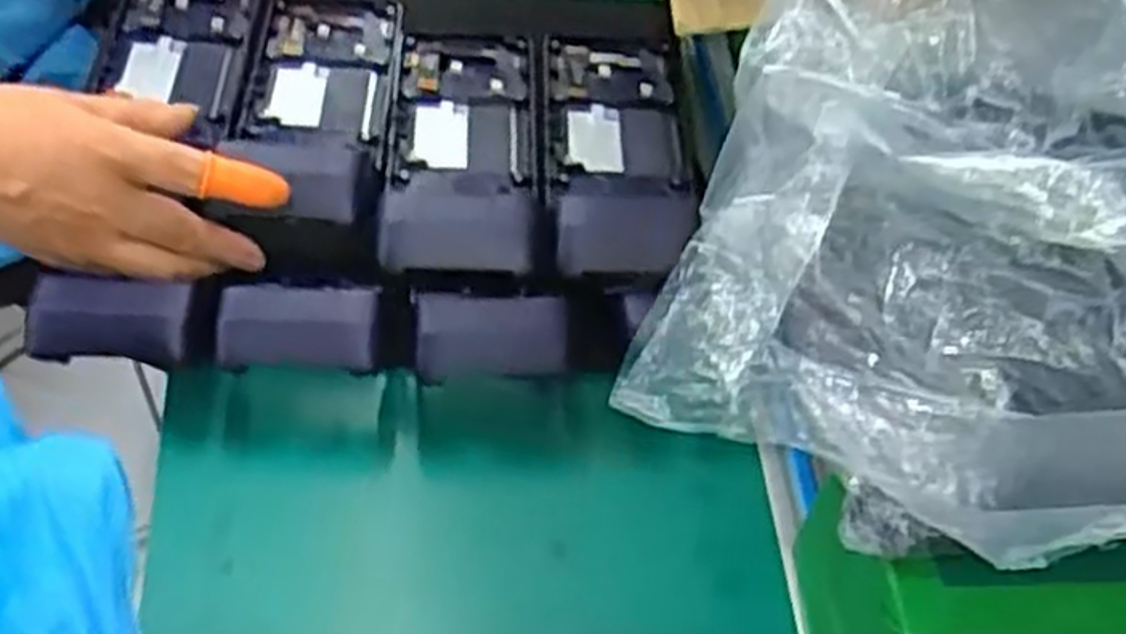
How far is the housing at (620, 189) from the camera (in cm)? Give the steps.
Opposite edges: (618, 39), (624, 342)
Actual span ~ 16.5 cm
Span in pixels = sqrt((624 - 618)**2 + (342 - 39)**2) = 303 px
Focal length ~ 1110 px
Distance = focal length * actual span / span in pixels = 1110 * 16.5 / 303 = 60.4 cm
